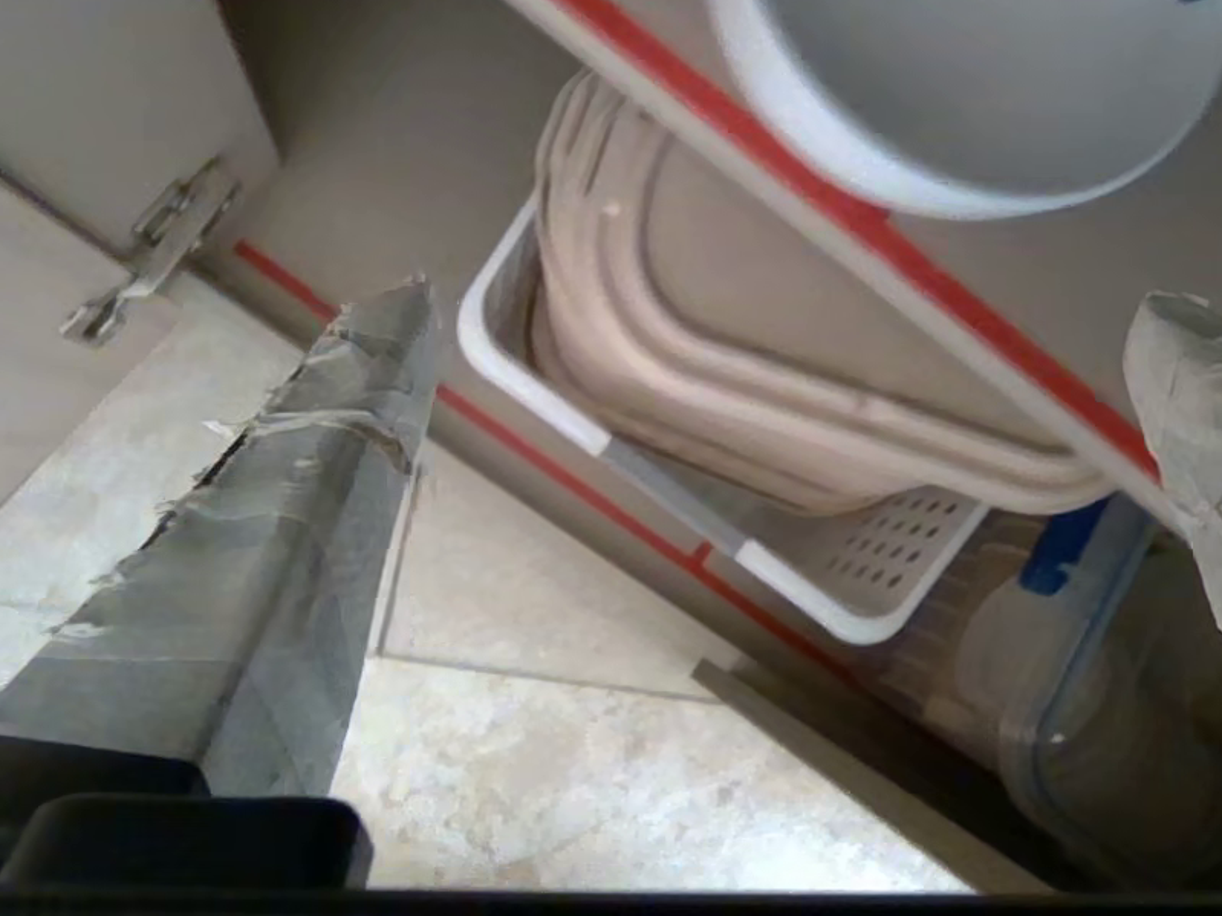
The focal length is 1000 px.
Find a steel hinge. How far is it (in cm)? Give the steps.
Position in the image: (176, 222)
Opposite edges: (72, 338), (224, 170)
Size in pixels = √((224 - 72)² + (338 - 170)²) = 227 px
True size ≈ 10.7 cm
Depth = focal length × true size / size in pixels = 1000 × 10.7 / 227 = 47.1 cm
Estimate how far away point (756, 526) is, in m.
0.47
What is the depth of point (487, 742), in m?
0.68
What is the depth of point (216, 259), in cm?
58.9
